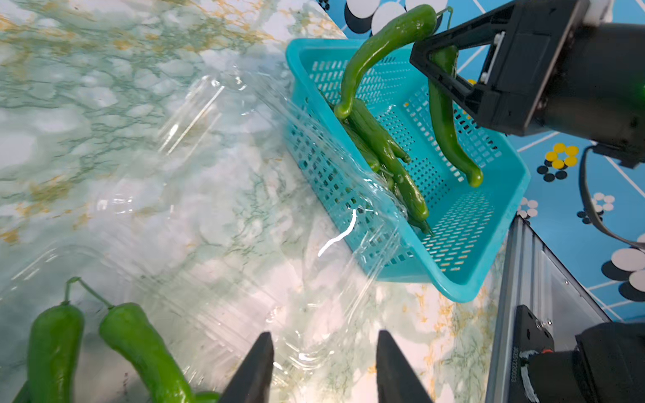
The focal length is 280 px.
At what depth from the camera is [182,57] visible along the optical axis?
0.314 meters

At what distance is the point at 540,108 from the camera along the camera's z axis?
0.491ft

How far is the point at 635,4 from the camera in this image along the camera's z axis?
389mm

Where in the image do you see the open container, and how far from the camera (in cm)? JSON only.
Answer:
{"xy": [207, 255], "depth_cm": 24.0}

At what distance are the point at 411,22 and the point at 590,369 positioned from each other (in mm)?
375

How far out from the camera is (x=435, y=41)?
205 millimetres

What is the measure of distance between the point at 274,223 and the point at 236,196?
0.045 metres

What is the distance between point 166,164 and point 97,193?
5.6 cm

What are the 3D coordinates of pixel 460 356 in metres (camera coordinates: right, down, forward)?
(0.163, 0.170, 0.345)

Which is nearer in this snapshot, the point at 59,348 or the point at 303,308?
the point at 59,348

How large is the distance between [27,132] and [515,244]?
68.5 cm

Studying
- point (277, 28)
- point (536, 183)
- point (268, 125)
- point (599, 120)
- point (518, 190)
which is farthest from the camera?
point (536, 183)

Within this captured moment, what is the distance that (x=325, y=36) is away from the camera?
516 millimetres

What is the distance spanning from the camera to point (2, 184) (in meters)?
0.188

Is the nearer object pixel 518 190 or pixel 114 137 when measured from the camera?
pixel 114 137

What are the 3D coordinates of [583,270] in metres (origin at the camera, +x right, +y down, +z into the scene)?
(0.528, 0.131, 0.587)

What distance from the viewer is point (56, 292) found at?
182 millimetres

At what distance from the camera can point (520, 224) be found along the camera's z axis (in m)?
0.588
